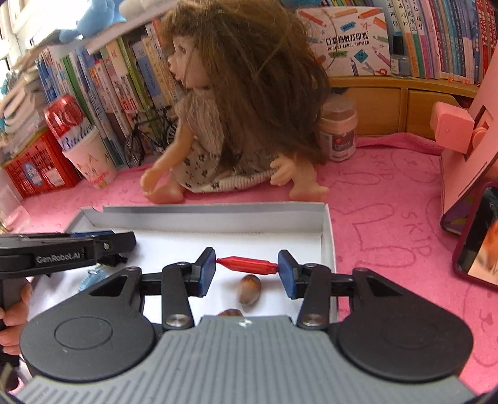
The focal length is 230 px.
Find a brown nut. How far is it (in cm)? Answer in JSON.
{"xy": [249, 289], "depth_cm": 15.4}
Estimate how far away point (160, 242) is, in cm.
22.4
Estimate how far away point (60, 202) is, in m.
0.378
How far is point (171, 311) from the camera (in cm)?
6.0
